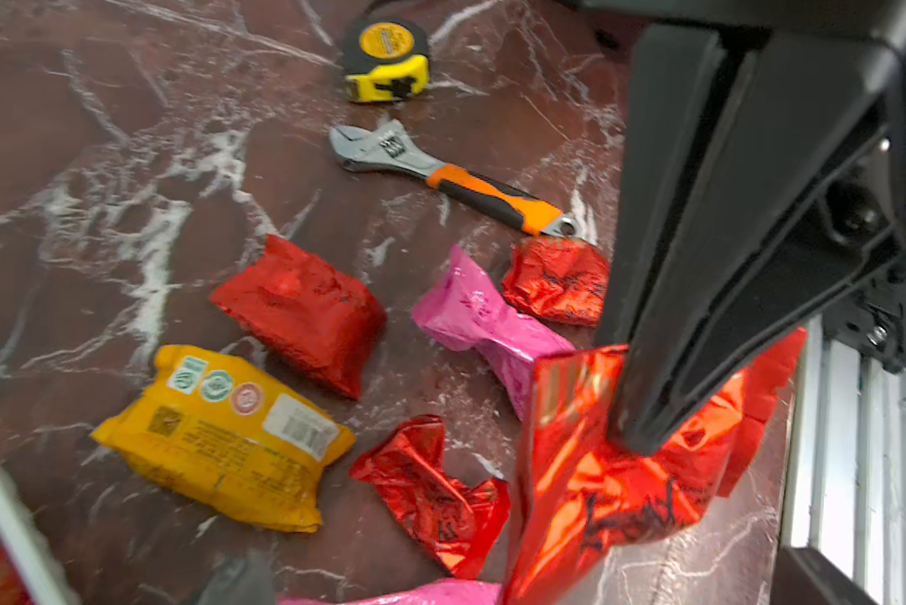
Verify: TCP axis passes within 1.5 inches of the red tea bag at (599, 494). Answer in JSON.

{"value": true}

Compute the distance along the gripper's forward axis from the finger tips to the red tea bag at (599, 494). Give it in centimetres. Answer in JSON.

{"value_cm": 1.9}

